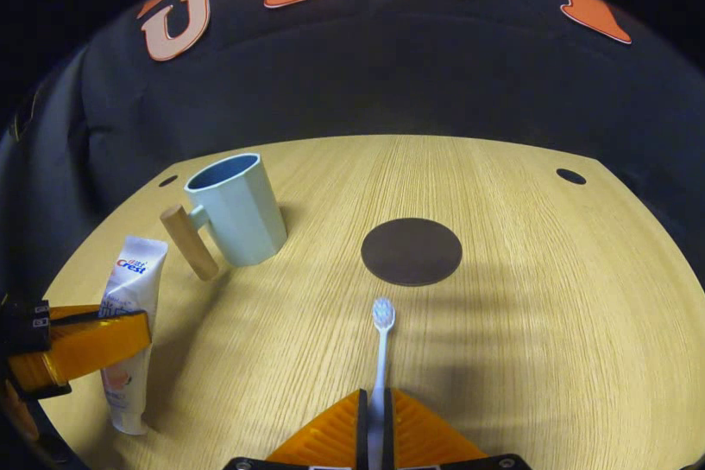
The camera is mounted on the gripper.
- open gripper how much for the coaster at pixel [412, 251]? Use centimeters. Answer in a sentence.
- A gripper closing on the coaster at pixel [412, 251] needs an opening of about 9.3 cm.
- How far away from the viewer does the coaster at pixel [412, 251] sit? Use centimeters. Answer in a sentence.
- The distance from the camera to the coaster at pixel [412, 251] is 24.9 cm.
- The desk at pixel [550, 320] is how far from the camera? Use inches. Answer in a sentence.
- Looking through the camera, the desk at pixel [550, 320] is about 7.1 in away.
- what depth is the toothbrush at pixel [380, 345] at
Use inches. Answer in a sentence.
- The toothbrush at pixel [380, 345] lies at roughly 6.8 in from the camera.
